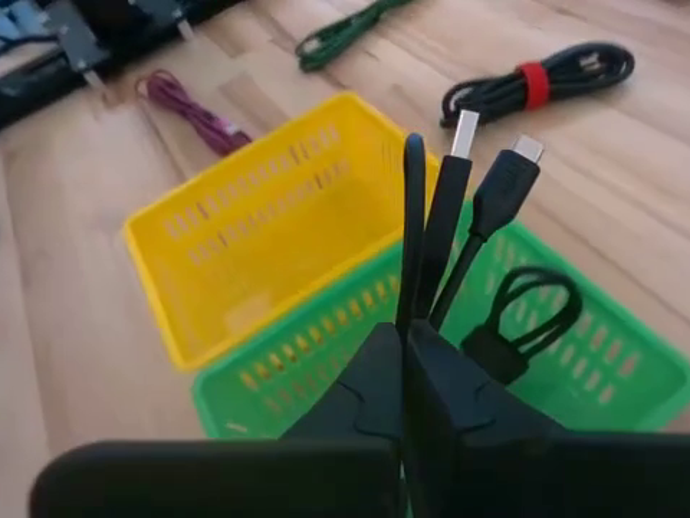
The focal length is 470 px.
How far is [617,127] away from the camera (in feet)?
0.936

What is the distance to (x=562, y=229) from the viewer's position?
0.833ft

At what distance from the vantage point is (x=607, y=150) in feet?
0.910

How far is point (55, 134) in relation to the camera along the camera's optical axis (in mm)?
446

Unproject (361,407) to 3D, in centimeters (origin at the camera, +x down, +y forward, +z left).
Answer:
(2.1, 6.6, -0.2)

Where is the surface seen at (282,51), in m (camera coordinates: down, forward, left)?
(-0.192, 0.433, 0.057)

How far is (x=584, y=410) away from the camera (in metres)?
0.193

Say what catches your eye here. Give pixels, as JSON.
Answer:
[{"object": "black USB cable", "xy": [446, 200]}]

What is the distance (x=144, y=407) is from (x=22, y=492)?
72 mm

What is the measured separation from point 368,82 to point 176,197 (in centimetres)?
19.0

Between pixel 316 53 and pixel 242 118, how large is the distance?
0.086m

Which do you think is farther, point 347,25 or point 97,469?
point 347,25

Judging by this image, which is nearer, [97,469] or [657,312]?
[97,469]

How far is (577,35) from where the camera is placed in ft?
1.133

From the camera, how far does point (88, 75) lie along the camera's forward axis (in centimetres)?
46.4

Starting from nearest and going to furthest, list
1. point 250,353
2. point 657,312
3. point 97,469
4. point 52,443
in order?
point 97,469 → point 250,353 → point 657,312 → point 52,443

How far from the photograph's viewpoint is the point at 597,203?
25.8 cm

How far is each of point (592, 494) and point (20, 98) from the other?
0.575 metres
